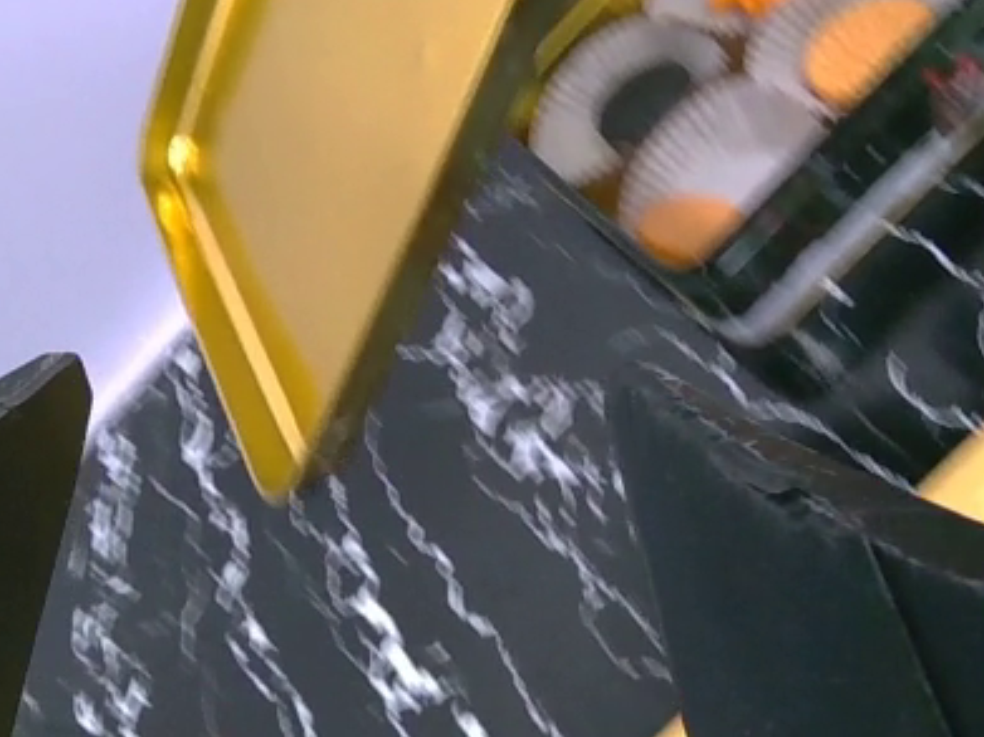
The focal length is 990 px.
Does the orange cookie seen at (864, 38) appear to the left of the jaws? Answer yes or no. No.
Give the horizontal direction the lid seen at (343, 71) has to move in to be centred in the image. Right.
